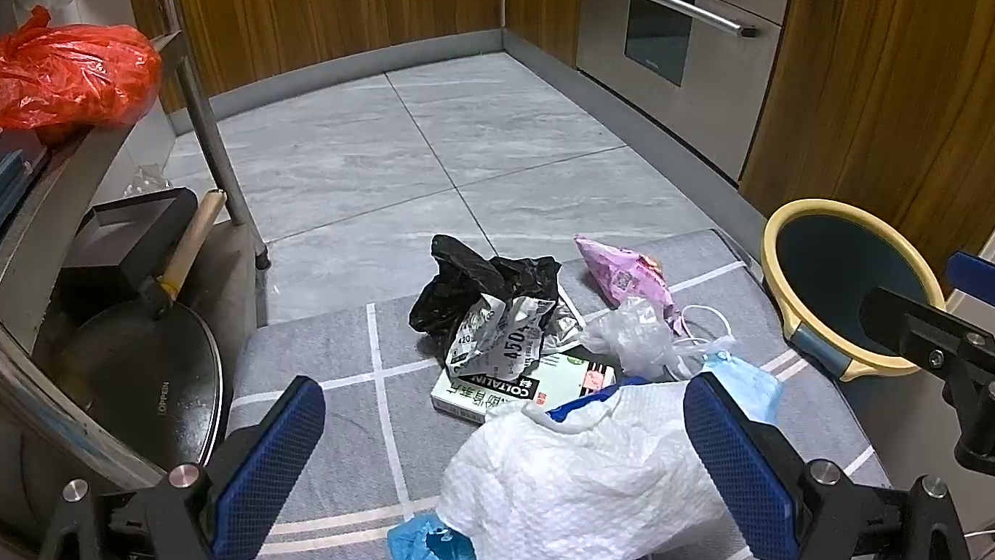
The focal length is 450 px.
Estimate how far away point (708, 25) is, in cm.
66.9
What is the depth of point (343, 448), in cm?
30.7
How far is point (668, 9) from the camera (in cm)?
74.6
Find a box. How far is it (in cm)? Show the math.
Position in the image: (556, 379)
Endpoints: (432, 401), (614, 375)
Span in pixels = √((614 - 432)² + (401 - 375)²) = 184 px
Physical span ≈ 14.2 cm
Depth = focal length · physical span / span in pixels = 450 · 14.2 / 184 = 34.7 cm
